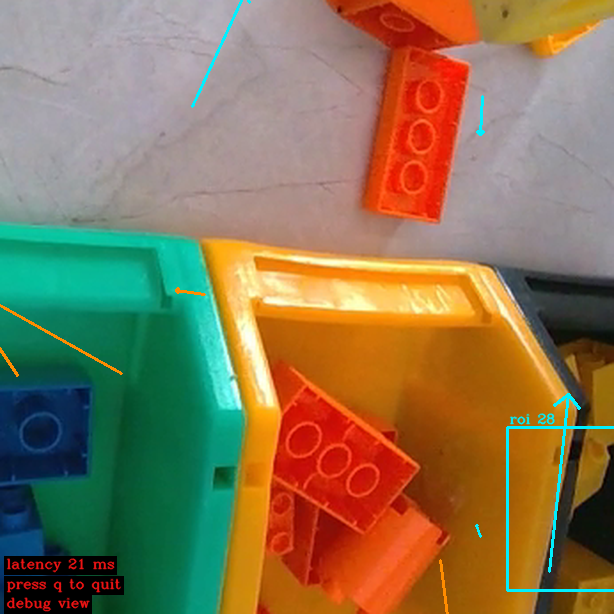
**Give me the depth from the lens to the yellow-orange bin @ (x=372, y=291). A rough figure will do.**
The yellow-orange bin @ (x=372, y=291) sits about 237 mm away.

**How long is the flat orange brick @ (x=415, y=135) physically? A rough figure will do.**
Around 65 mm, longest side.

